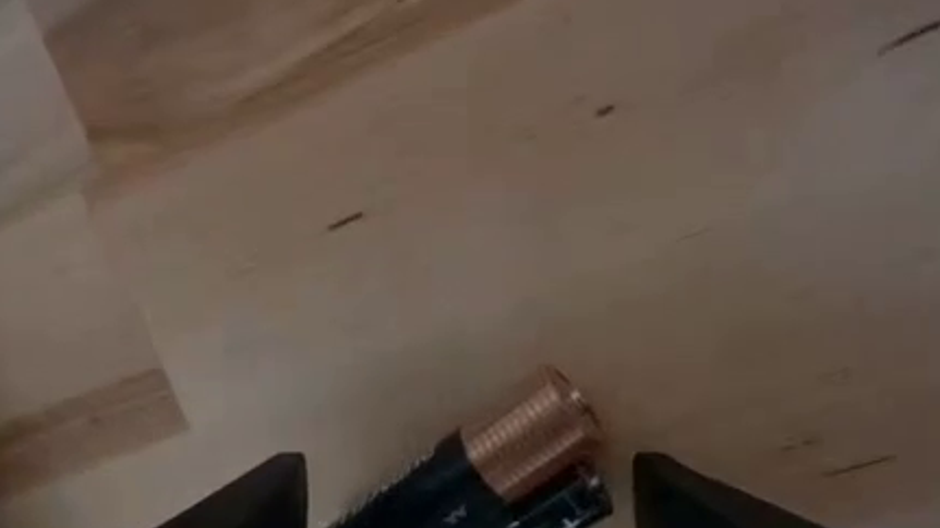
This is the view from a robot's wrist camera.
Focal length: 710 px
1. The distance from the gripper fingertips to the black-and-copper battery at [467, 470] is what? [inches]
0.3
